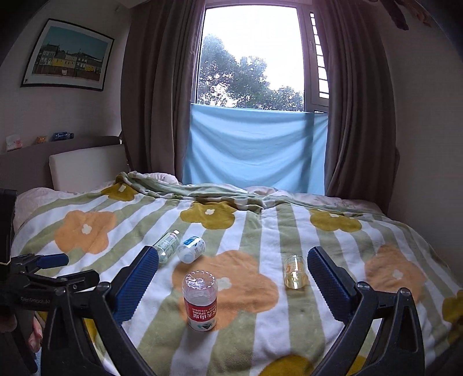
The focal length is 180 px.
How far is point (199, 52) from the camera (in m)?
1.055
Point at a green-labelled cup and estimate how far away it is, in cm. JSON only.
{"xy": [168, 246], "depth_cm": 46.9}
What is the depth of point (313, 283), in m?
0.386
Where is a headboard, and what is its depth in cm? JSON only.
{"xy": [84, 168], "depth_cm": 77.2}
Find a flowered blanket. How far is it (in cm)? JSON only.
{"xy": [260, 333], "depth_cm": 25.7}
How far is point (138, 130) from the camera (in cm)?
111.8
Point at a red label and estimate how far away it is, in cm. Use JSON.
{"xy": [201, 313], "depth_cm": 25.3}
